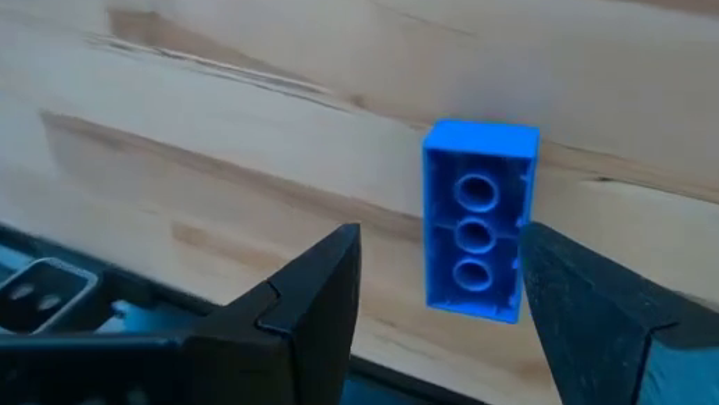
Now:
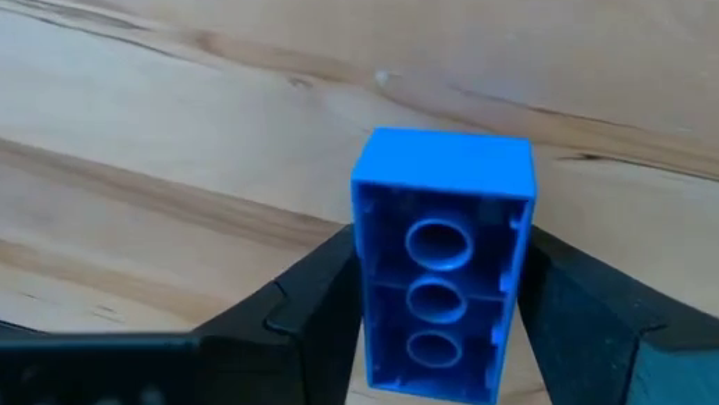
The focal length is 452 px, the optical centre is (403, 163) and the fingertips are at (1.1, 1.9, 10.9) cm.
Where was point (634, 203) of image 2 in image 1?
[638, 212]
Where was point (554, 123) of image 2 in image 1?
[578, 155]
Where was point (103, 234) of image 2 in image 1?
[267, 225]
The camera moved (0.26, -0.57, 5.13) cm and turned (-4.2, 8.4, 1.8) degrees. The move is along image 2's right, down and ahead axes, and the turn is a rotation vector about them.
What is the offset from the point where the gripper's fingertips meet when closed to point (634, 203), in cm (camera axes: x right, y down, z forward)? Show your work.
Match in image 1: (638, 212)
Lens distortion: small
Without the rotation = (638, 212) rotated by (4.2, -8.4, -1.8) degrees = (559, 171)
Parallax in x = 559 - 634 = -75 px
Pixels from centre = 559 - 403 = 156 px
Depth = (focal length * move right - pixels from centre * move ahead) / parallax = (452 * 0.26 - 156 * 5.13) / (-75) = (117.52 - 800.28) / (-75) = -682.76 / (-75) = 9.1 cm
Right of the camera = (x - centre x) * depth / focal length = (634 - 403) * 9.1 / 452 = 4.7 cm
Down from the camera = (y - centre y) * depth / focal length = (203 - 163) * 9.1 / 452 = 0.8 cm
Offset = (right, down, depth) - fingertips = (4.7, 0.8, 9.1) - (1.1, 1.9, 10.9) = (3.6, -1.1, -1.8) cm
Between the fingers? maybe
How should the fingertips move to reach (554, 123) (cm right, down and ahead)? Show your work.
Match in image 1: (578, 155)
Lens distortion: small
Without the rotation = (578, 155) rotated by (4.2, -8.4, -1.8) degrees = (505, 119)
Parallax in x = 505 - 554 = -49 px
Pixels from centre = 505 - 403 = 102 px
Depth = (focal length * move right - pixels from centre * move ahead) / parallax = (452 * 0.26 - 102 * 5.13) / (-49) = (117.52 - 523.26) / (-49) = -405.74 / (-49) = 8.3 cm
Right of the camera = (x - centre x) * depth / focal length = (554 - 403) * 8.3 / 452 = 2.8 cm
Down from the camera = (y - centre y) * depth / focal length = (123 - 163) * 8.3 / 452 = -0.7 cm
Offset = (right, down, depth) - fingertips = (2.8, -0.7, 8.3) - (1.1, 1.9, 10.9) = (1.7, -2.6, -2.6) cm
Between the fingers? no
